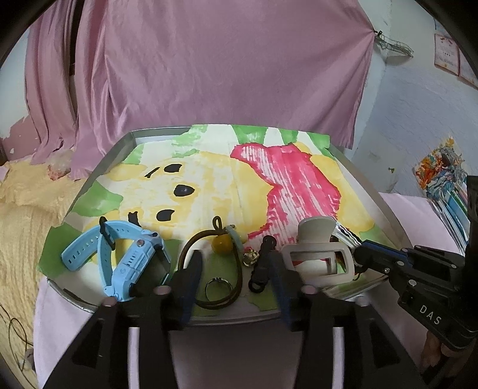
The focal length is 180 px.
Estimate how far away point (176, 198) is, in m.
0.185
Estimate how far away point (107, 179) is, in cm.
17.9
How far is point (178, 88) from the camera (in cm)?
64.7
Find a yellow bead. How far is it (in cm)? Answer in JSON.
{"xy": [221, 243], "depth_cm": 13.8}
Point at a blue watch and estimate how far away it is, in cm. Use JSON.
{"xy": [100, 238], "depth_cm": 11.1}
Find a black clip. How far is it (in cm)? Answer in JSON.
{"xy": [103, 219], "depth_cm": 12.4}
